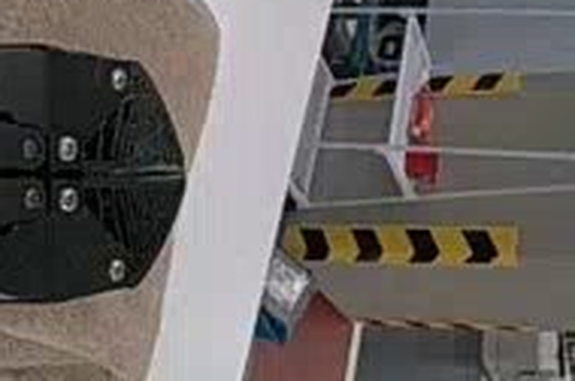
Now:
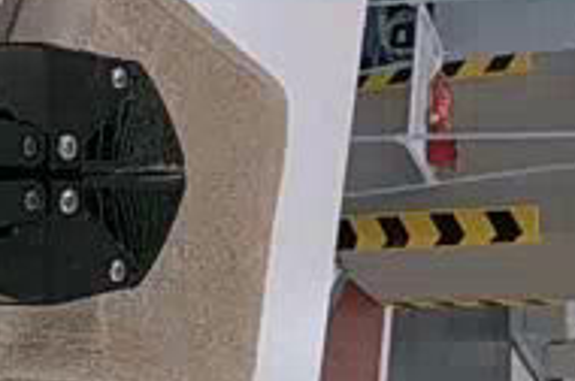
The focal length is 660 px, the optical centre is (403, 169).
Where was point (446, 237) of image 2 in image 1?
[420, 254]
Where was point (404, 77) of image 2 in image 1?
[389, 88]
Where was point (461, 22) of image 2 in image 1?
[451, 38]
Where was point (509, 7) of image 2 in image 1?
[501, 26]
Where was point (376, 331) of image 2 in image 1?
[343, 348]
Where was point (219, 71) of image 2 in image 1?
out of view
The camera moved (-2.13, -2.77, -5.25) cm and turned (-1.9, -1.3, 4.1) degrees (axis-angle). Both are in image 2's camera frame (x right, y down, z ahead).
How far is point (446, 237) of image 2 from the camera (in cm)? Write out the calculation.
Match in image 1: (420, 254)
Lens distortion: small
With the camera's turn undone = (420, 254) rotated by (1.9, 1.3, -4.1) degrees = (440, 230)
Shift in y = 230 - 237 = -7 px, too small to triangulate
Estimated depth: about 219.6 cm
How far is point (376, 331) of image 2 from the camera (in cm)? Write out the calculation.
Match in image 1: (343, 348)
Lens distortion: small
With the camera's turn undone = (343, 348) rotated by (1.9, 1.3, -4.1) degrees = (371, 328)
Shift in x = 371 - 376 = -5 px, too small to triangulate
Estimated depth: about 295.2 cm
